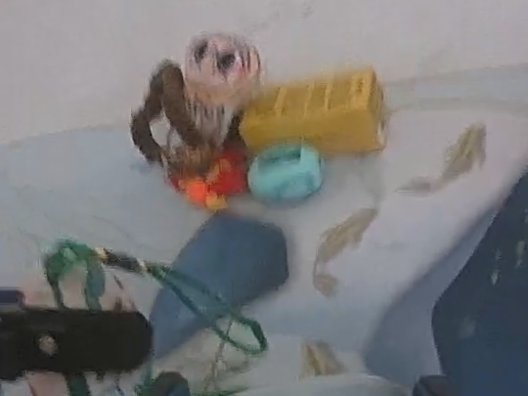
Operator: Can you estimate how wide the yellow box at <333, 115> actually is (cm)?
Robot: 3.8 centimeters
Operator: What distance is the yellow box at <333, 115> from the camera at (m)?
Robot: 0.362 meters
